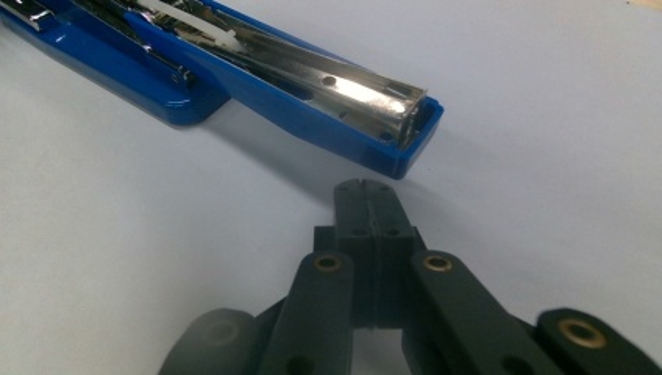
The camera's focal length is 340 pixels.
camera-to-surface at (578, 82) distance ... 15.4 centimetres
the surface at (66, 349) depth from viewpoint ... 9.4 centimetres
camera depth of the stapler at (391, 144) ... 9.1 centimetres
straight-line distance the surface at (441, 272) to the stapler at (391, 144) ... 3.8 centimetres
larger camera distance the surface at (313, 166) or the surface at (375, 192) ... the surface at (313, 166)
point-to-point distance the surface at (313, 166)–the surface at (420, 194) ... 4.1 centimetres
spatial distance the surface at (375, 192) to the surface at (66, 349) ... 9.7 centimetres
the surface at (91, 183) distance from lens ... 12.1 centimetres
